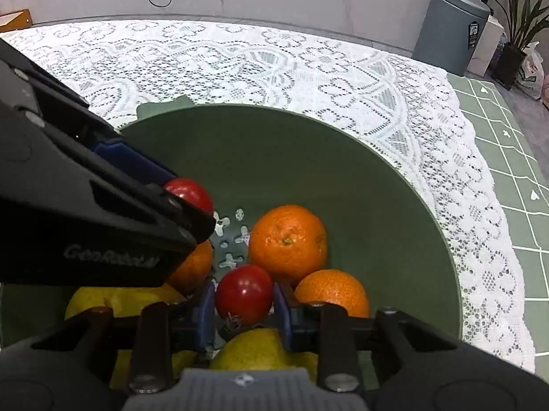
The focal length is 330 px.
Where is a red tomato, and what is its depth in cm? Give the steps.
Position in the image: (195, 190)
Edges: (171, 180), (212, 203)
Size in pixels = sqrt((212 - 171)^2 + (203 - 180)^2) = 47 px
Physical size: about 2.5 cm
Depth = focal length * physical size / size in pixels = 330 * 2.5 / 47 = 17.6 cm
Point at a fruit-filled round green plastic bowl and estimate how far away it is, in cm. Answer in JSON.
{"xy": [258, 158], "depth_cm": 19.2}
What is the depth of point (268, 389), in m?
0.055
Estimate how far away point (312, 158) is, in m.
0.181
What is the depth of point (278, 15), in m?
1.304
